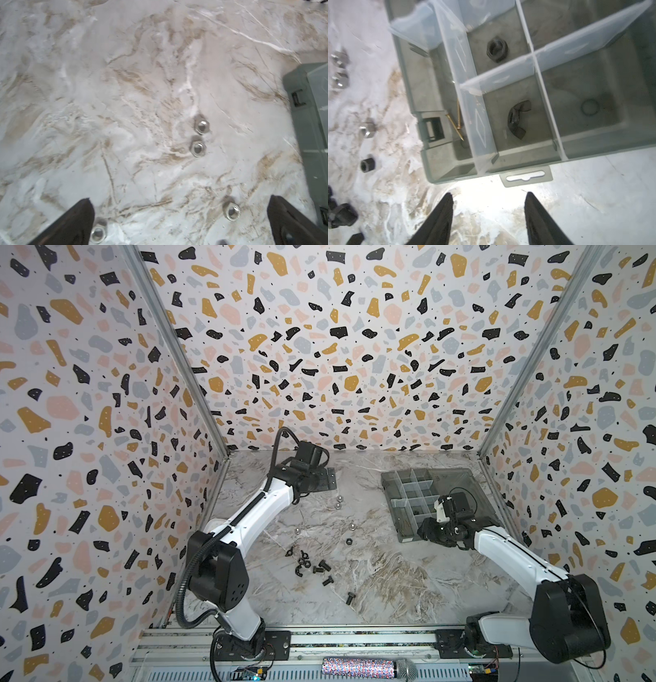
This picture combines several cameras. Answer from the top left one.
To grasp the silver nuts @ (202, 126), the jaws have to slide right.
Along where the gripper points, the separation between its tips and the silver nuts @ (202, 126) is 19.5cm.
